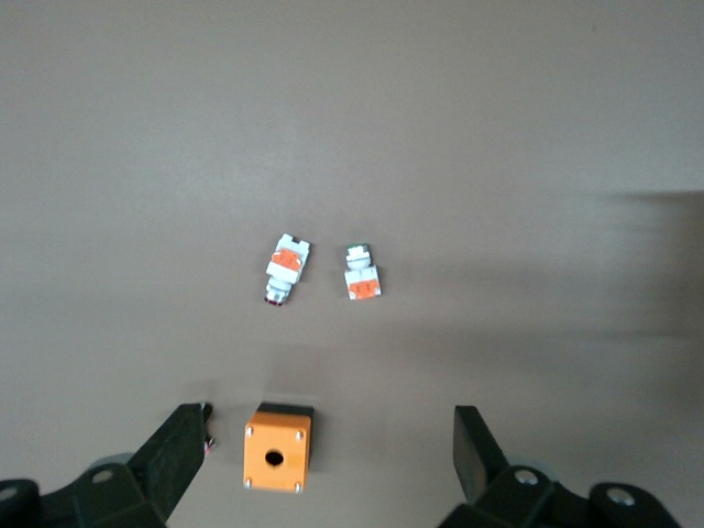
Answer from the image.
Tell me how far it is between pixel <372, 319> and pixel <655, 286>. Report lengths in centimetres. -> 34.3cm.
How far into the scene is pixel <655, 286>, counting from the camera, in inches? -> 20.0in.
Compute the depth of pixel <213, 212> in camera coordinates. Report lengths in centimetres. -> 52.5cm.
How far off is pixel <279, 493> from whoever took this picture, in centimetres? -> 56.7cm.
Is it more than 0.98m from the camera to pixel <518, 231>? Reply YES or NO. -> NO.
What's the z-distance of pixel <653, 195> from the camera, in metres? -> 0.496m.
